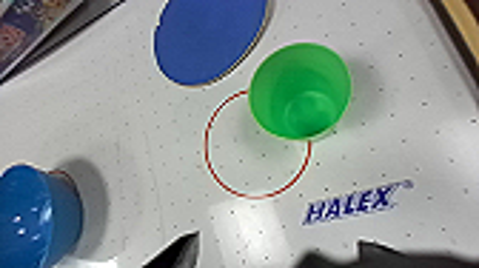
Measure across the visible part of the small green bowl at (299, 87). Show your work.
True span ≈ 8.2 cm
Opposite edges: (299, 44), (299, 138)
Span in pixels = 138 − 44 = 94 px
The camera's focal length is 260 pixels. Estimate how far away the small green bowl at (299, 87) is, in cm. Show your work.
Depth = focal length × true span ÷ span in pixels = 260 × 8.2 ÷ 94 = 22.7 cm
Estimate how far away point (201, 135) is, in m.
0.286
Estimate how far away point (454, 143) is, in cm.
19.2
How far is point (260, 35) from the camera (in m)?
0.274
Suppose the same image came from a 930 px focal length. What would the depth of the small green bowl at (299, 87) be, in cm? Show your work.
Depth = focal length × true span ÷ span in pixels = 930 × 8.2 ÷ 94 = 81.1 cm
